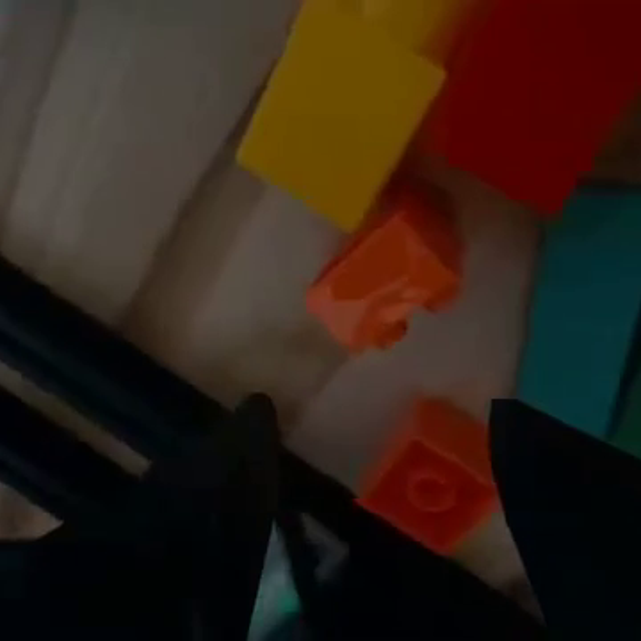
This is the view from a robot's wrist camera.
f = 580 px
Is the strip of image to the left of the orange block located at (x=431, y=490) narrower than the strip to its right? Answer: no
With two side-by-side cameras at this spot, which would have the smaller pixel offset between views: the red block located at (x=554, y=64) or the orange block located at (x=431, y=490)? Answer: the orange block
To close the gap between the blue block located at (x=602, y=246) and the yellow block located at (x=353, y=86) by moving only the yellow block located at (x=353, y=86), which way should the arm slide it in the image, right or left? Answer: right
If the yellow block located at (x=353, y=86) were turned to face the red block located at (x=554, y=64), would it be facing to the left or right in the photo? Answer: right
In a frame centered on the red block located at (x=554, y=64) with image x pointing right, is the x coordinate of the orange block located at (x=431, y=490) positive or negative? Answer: negative
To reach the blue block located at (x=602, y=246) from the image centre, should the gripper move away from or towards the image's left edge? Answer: away from
